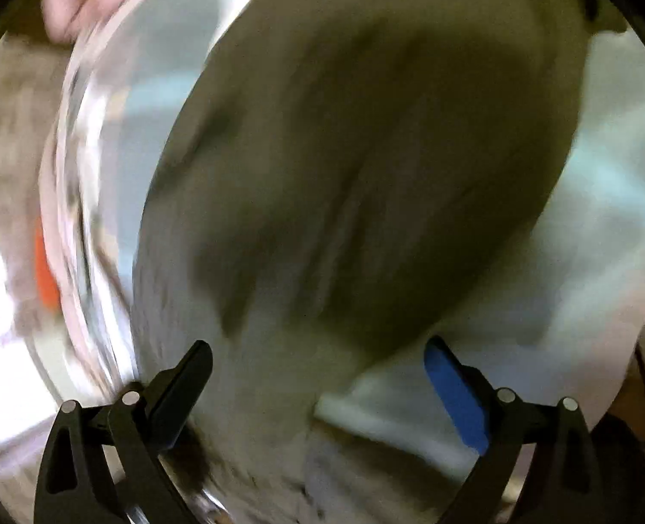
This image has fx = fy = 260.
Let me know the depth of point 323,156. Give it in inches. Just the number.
4.9
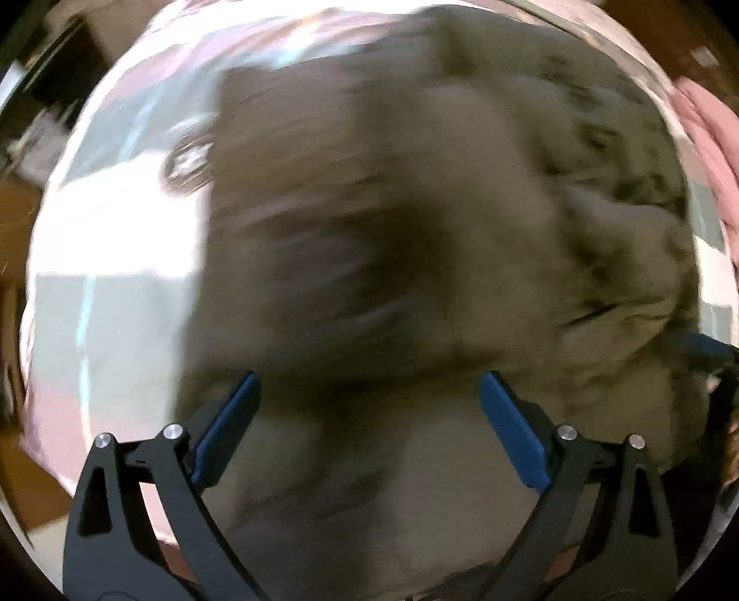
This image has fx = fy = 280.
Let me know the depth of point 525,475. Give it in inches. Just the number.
2.6
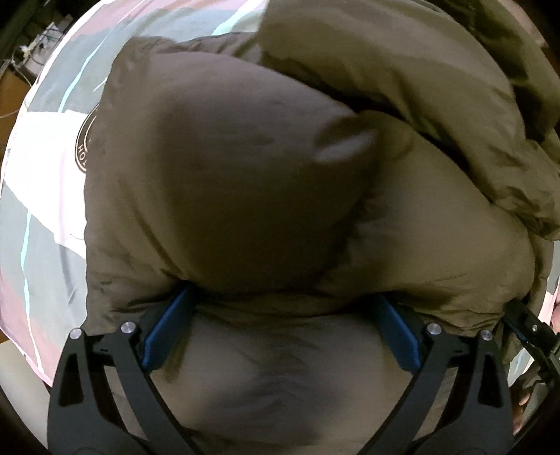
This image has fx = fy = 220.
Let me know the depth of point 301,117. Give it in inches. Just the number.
2.7
